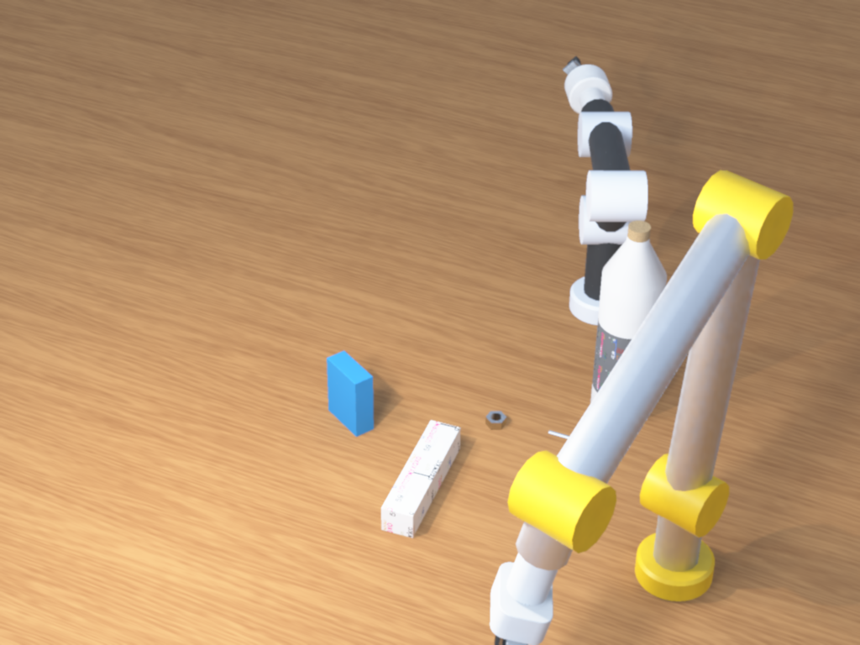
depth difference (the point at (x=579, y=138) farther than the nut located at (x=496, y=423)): 0.37 m
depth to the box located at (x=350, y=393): 2.29 m
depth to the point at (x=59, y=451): 2.30 m
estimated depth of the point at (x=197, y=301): 2.58 m
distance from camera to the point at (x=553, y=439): 2.33 m
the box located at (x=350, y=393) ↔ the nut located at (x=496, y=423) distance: 0.21 m
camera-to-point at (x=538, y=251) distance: 2.70 m
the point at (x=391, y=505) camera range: 2.16 m
